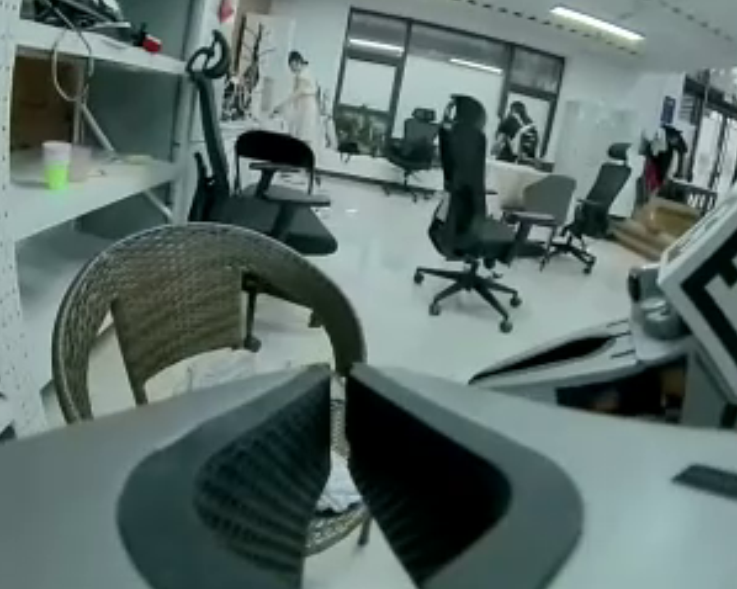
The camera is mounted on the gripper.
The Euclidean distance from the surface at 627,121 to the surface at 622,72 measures 0.7 m.
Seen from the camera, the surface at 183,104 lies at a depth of 1.3 m.
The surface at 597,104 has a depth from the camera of 4.5 m.
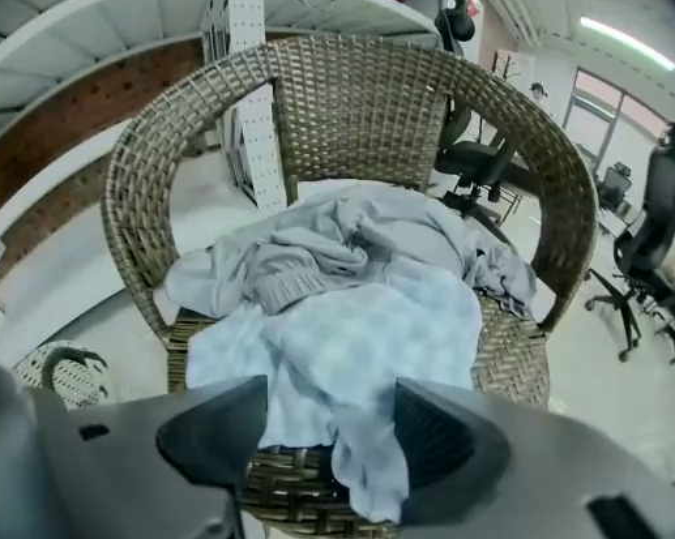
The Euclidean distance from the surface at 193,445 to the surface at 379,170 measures 0.4 m.
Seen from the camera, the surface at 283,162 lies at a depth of 0.3 m.
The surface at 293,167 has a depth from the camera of 0.3 m.
